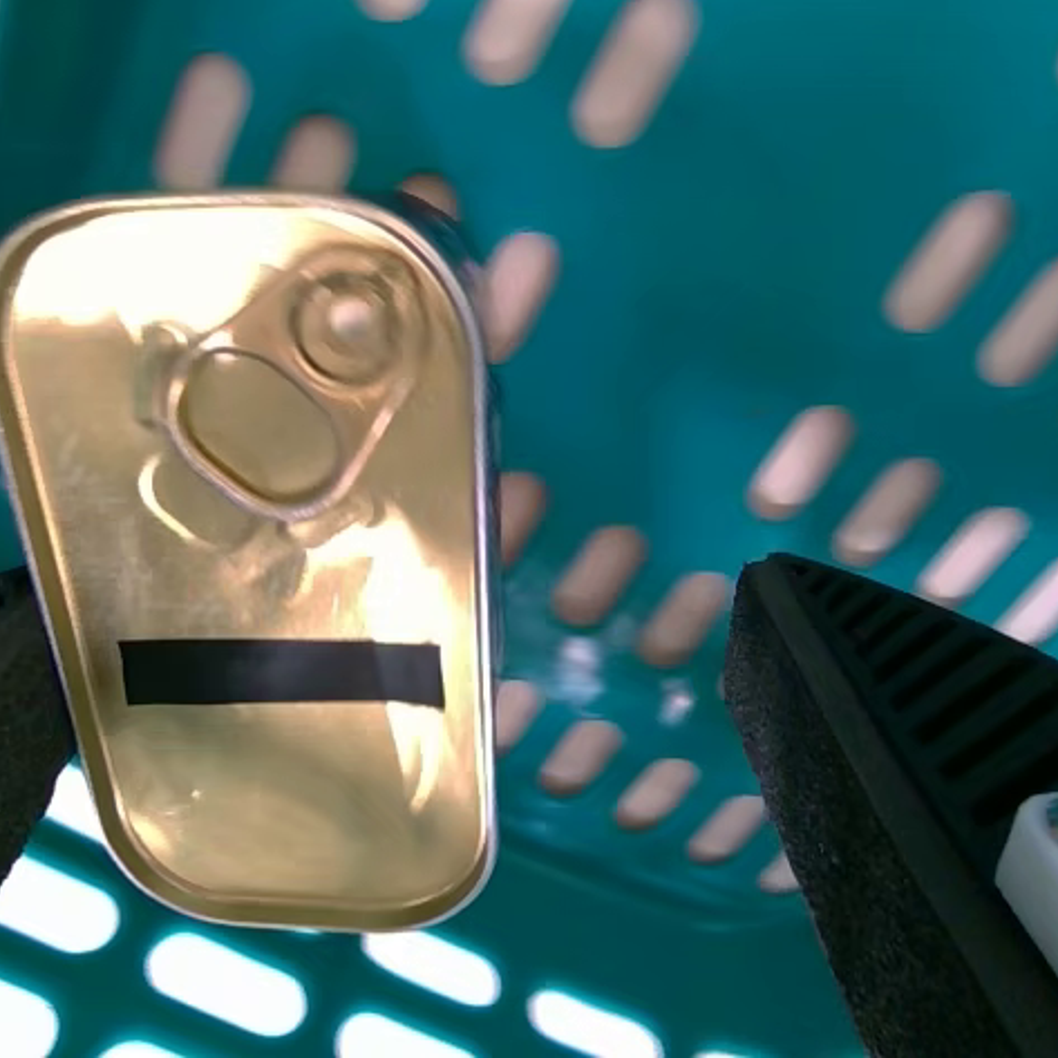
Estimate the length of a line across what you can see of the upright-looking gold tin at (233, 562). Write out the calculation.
Real size ≈ 5.1 cm
Opposite edges: (30, 565), (491, 560)
Size in pixels = √((491 - 30)² + (565 - 560)²) = 461 px
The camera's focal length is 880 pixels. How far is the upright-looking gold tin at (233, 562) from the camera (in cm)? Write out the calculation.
Depth = focal length · real size / size in pixels = 880 · 5.1 / 461 = 9.7 cm
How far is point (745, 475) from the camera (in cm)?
14.8
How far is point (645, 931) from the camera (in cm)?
18.1
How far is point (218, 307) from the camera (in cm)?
8.7
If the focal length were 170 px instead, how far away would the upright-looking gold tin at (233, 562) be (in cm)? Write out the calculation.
Depth = focal length · real size / size in pixels = 170 · 5.1 / 461 = 1.9 cm
